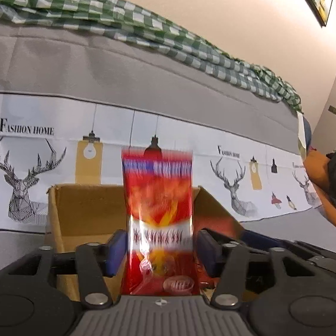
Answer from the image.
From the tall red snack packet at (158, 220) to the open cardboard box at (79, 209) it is 0.20 m.
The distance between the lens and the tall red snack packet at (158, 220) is 0.15 m.
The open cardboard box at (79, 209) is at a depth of 0.30 m.
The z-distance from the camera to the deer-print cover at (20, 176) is 0.39 m.
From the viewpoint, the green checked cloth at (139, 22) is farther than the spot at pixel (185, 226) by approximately 0.32 m.
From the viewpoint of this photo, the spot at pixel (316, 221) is 0.83 m away.
